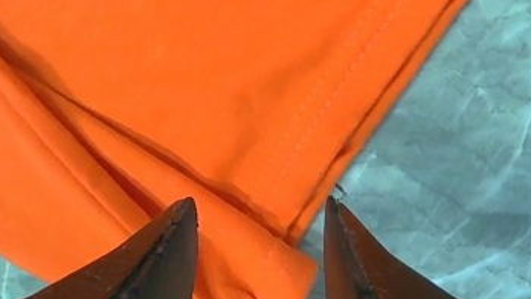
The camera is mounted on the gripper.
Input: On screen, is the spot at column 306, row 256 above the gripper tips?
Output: No
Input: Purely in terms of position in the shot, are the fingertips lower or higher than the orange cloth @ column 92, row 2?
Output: Lower
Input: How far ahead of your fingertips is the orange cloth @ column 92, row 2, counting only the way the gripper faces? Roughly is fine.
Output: 8 centimeters
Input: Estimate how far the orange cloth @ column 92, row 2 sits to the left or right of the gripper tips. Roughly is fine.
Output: Left by 6 centimeters
